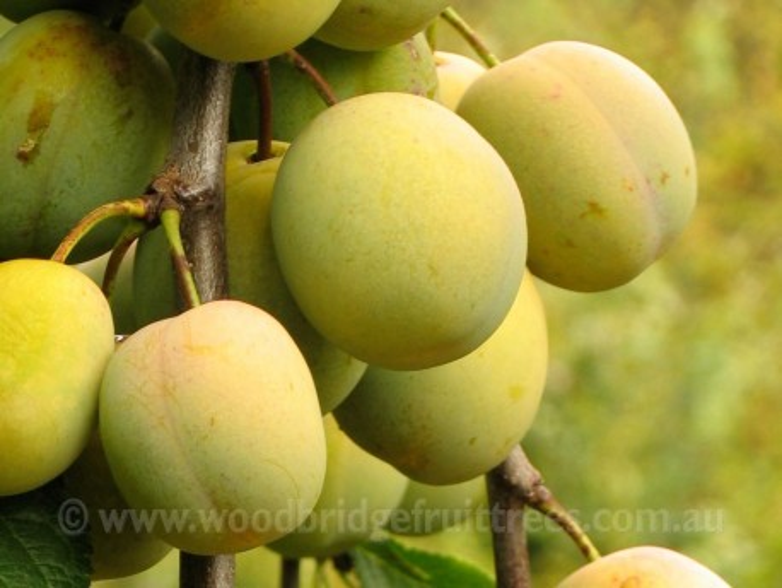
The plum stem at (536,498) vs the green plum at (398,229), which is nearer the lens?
The green plum
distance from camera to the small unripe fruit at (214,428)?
0.353 m
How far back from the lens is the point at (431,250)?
0.377 m
